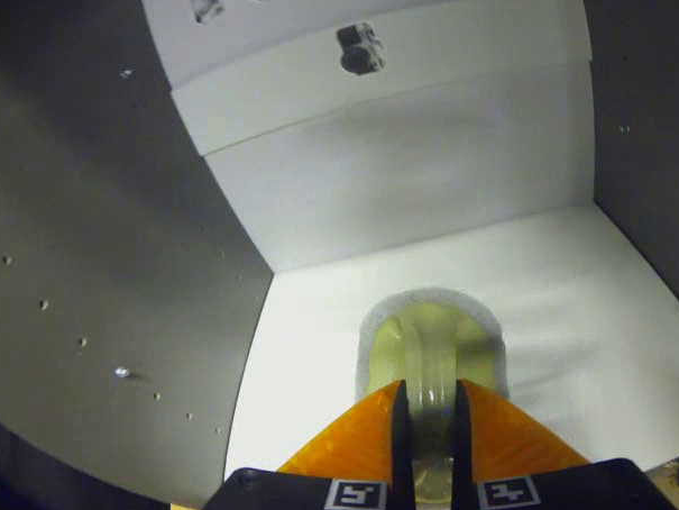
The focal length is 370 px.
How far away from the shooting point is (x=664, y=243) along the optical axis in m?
0.184

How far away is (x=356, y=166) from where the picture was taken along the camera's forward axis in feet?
0.988

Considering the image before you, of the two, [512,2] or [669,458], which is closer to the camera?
[669,458]

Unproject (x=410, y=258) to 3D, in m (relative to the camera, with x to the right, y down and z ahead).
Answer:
(0.065, 0.004, 0.334)

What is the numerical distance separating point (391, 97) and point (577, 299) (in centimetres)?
22.4

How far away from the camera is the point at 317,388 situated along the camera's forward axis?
260mm

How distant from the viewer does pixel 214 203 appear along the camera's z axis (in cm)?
31.8

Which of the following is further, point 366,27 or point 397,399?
point 366,27

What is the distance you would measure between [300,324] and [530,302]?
0.633 feet

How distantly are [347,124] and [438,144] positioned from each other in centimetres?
7.7

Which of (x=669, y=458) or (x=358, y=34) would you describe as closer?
(x=669, y=458)

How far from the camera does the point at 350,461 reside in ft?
0.297

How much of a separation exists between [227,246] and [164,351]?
0.132 m

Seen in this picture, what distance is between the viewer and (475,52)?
0.220m

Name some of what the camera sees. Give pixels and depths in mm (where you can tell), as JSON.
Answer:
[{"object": "lighter band", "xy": [391, 75]}, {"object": "open cabinet", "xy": [75, 216]}, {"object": "cabinet floor", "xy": [603, 306], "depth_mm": 206}, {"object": "back wall", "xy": [400, 172], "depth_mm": 300}]

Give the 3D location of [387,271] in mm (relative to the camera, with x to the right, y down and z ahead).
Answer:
(43, 17, 331)

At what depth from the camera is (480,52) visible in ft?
0.720

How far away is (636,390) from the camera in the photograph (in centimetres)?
14.9
